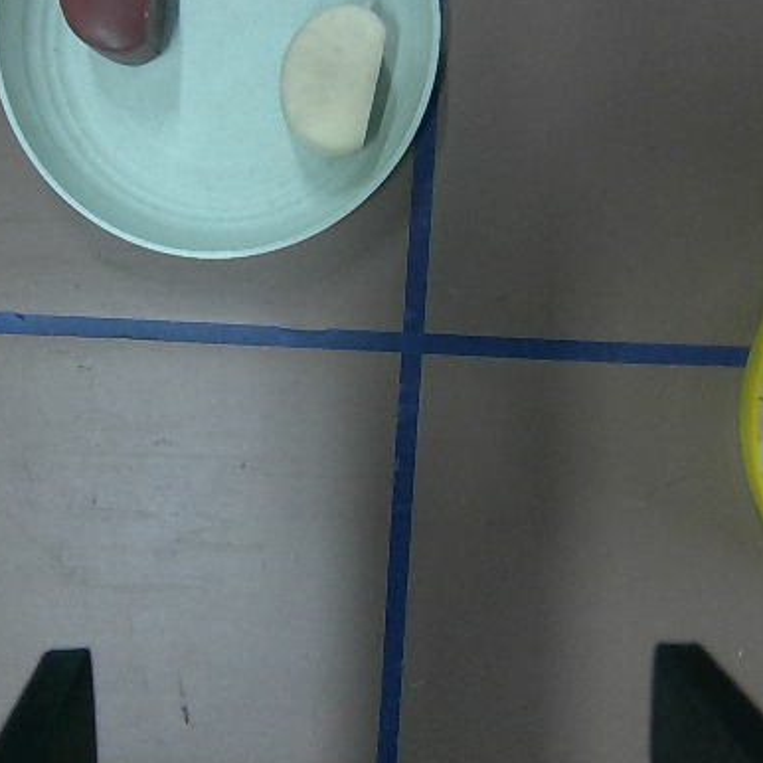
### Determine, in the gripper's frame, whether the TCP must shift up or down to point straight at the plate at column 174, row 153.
up

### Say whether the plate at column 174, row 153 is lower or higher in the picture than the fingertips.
higher

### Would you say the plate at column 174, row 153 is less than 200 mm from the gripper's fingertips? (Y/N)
N

